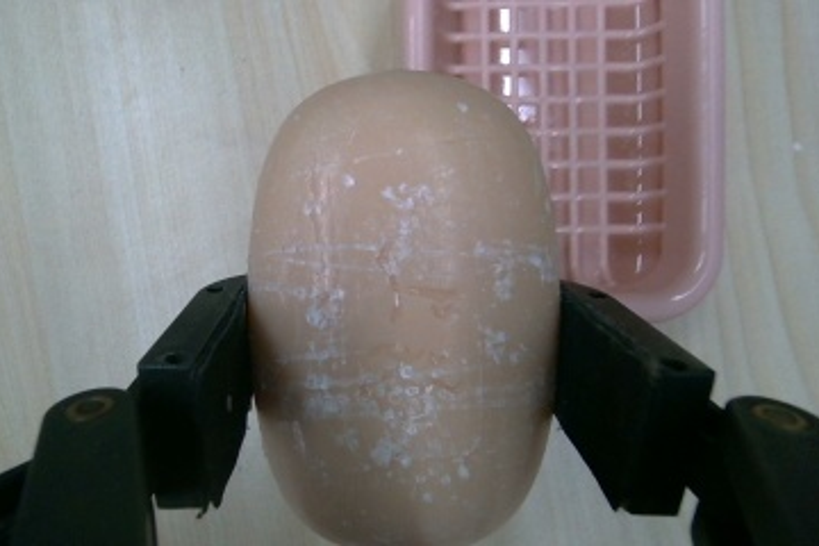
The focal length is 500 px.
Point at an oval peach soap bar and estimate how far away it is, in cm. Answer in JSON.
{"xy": [401, 312], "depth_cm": 7.0}
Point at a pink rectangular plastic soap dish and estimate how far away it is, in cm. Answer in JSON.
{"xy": [604, 67], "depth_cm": 14.6}
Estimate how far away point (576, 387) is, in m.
0.079
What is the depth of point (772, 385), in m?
0.165
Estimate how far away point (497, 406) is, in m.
0.073
